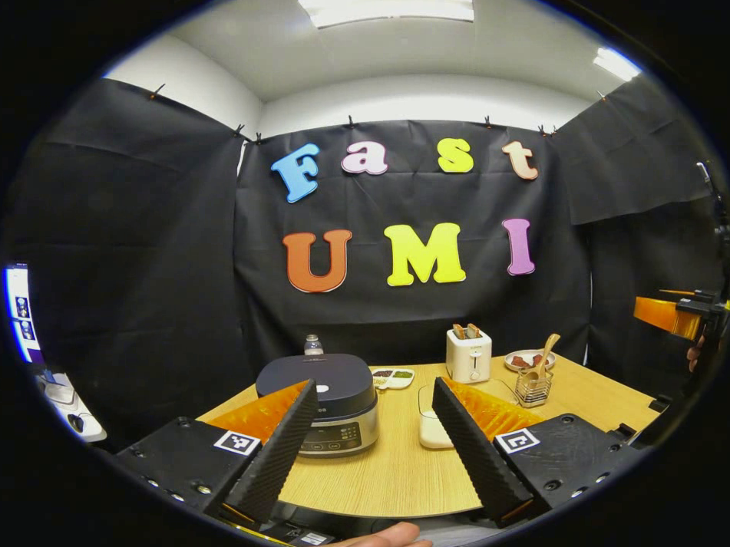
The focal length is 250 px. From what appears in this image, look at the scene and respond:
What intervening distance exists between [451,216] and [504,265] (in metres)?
0.33

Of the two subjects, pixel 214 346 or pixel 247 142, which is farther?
pixel 247 142

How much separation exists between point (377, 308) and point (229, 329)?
0.66m

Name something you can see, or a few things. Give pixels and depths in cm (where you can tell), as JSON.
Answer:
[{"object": "wooden spoon", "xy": [543, 360], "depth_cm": 44.8}, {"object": "dark-lidded rice cooker", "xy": [325, 400], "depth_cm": 31.0}, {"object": "lit screen", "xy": [18, 312]}, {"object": "white toaster", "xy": [468, 355], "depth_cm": 60.2}, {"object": "wooden table", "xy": [391, 473]}, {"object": "divided snack dish", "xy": [392, 377], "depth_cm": 72.4}]

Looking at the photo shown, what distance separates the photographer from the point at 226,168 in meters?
0.96

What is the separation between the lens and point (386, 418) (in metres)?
0.49

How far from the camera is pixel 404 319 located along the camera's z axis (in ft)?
3.15

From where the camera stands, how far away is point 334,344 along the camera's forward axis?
3.195 feet

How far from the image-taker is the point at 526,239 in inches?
34.37

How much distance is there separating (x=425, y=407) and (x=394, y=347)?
44.1 cm

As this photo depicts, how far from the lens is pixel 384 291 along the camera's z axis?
982 mm

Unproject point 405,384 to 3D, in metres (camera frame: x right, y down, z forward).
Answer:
(0.117, 0.378, 0.657)

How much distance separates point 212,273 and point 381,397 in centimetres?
85.1

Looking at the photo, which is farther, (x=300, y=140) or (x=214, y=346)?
(x=300, y=140)

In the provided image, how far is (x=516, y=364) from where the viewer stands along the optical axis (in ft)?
2.14

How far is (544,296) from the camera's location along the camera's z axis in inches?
33.10

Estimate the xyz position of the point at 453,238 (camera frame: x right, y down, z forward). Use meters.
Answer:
(0.369, -0.170, 0.974)

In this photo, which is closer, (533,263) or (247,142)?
(533,263)
